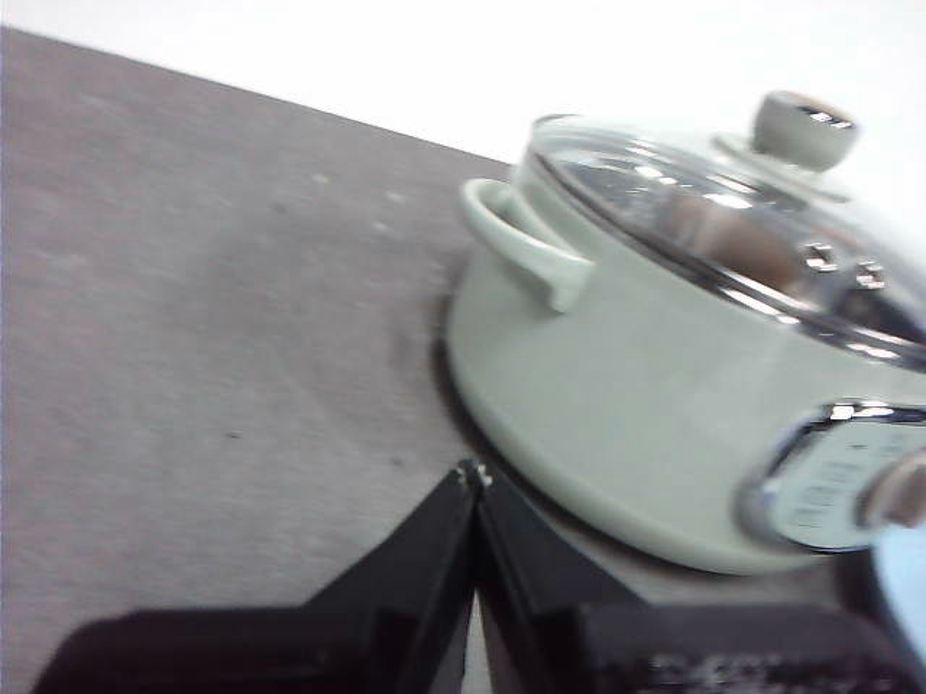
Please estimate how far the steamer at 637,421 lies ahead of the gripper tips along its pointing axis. 11.7cm.
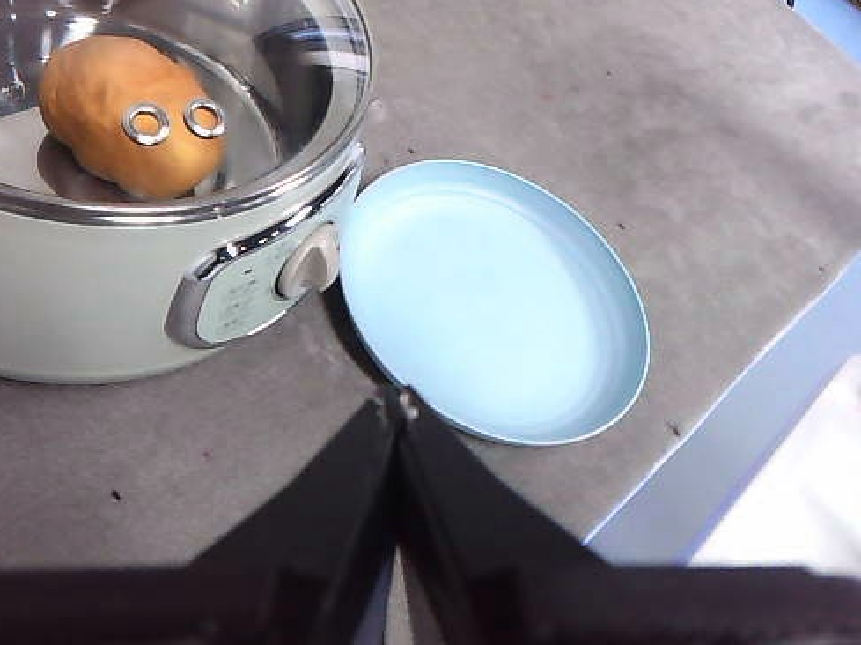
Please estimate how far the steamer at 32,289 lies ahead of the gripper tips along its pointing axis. 15.6cm.
